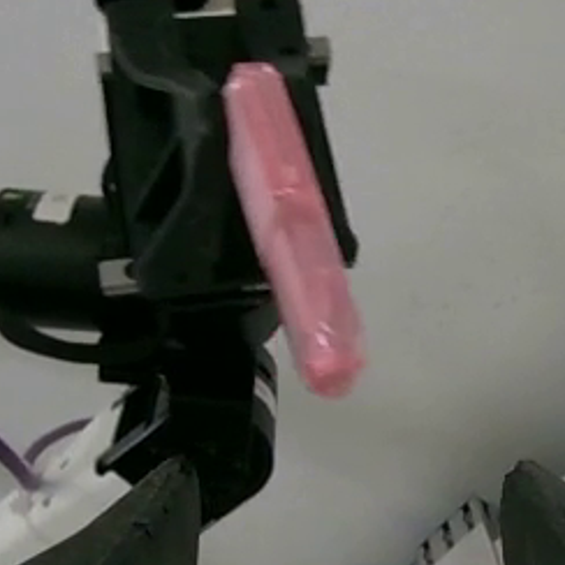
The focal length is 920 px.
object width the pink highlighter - 1.6 cm
